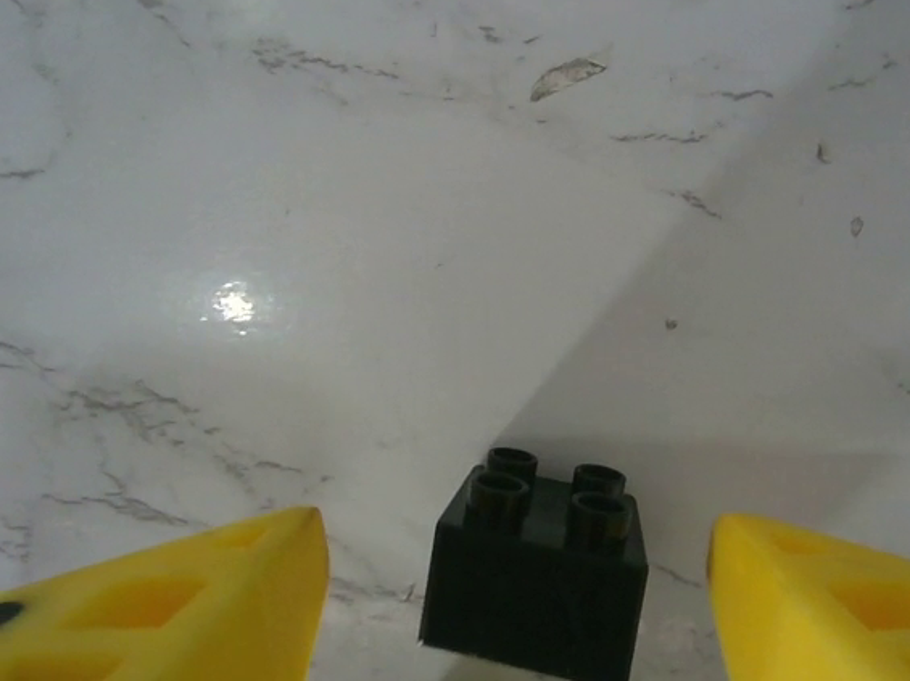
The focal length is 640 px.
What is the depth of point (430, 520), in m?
0.125
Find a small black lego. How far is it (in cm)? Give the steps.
Location: (538, 567)
Edges: (434, 544), (645, 583)
Size in the image = sqrt((645 - 434)^2 + (583 - 544)^2) = 215 px
Actual size: about 3.1 cm
Distance = focal length * actual size / size in the image = 640 * 3.1 / 215 = 9.2 cm
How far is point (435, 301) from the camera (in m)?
0.124
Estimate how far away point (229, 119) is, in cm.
12.8
